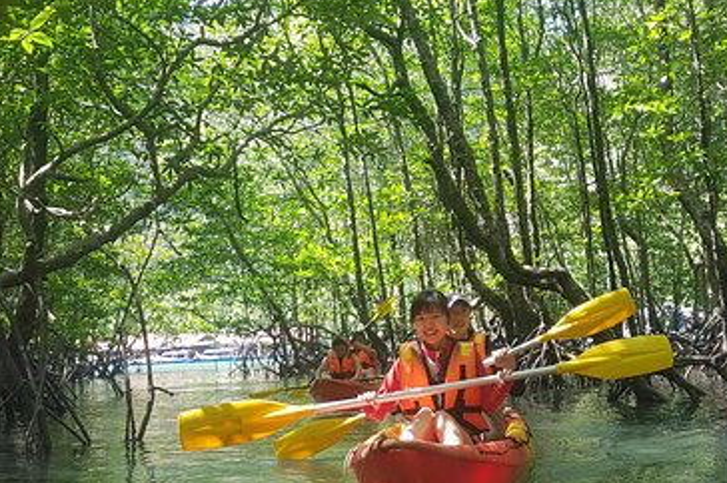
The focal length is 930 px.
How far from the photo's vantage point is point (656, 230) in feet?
77.5

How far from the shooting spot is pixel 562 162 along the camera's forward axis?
77.4 feet

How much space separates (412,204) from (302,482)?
1381cm

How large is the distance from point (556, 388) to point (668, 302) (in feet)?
52.3

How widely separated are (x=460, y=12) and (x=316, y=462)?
9119mm

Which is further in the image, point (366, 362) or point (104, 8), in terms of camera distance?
point (366, 362)

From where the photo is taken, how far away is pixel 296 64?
936 cm

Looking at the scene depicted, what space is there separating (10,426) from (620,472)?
26.6ft

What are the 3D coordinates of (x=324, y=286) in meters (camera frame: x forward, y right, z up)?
(26.86, -1.08, -1.29)

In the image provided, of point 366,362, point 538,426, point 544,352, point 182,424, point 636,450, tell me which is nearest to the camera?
point 182,424

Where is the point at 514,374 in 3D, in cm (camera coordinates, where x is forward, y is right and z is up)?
(589, 96, -85)

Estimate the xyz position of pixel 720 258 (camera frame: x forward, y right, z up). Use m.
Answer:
(14.01, 5.52, -0.26)

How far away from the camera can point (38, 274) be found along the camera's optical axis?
8203mm

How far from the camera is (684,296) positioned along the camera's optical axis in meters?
26.6

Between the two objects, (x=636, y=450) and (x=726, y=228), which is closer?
(x=636, y=450)

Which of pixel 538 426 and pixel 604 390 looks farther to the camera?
pixel 604 390

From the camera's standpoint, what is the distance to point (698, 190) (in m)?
15.3

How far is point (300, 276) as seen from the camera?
21.3m

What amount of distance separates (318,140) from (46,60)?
15932 mm

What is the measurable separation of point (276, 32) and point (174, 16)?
19.8 ft

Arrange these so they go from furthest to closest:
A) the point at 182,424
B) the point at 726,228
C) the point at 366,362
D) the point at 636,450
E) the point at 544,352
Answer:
the point at 726,228 → the point at 366,362 → the point at 544,352 → the point at 636,450 → the point at 182,424

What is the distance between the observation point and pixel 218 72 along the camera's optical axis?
376 inches

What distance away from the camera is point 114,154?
17.8m
